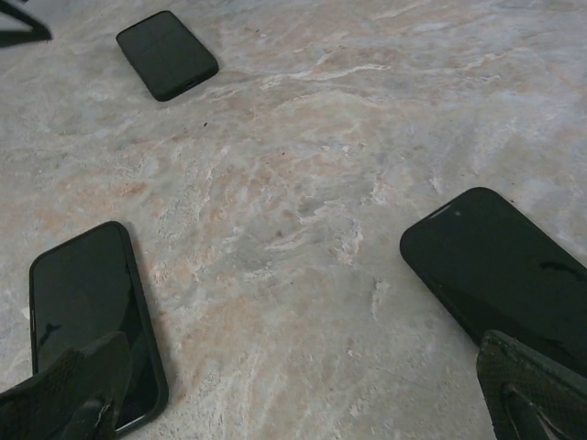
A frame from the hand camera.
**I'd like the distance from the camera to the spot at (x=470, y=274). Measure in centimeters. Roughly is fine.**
roughly 20 centimeters

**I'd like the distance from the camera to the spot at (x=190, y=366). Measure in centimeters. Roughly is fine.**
roughly 21 centimeters

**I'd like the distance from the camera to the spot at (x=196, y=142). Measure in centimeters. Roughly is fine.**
roughly 32 centimeters

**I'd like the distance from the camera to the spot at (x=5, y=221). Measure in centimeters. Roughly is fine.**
roughly 31 centimeters

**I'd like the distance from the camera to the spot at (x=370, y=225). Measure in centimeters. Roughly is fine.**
roughly 24 centimeters

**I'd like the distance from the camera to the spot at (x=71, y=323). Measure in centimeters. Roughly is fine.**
roughly 23 centimeters

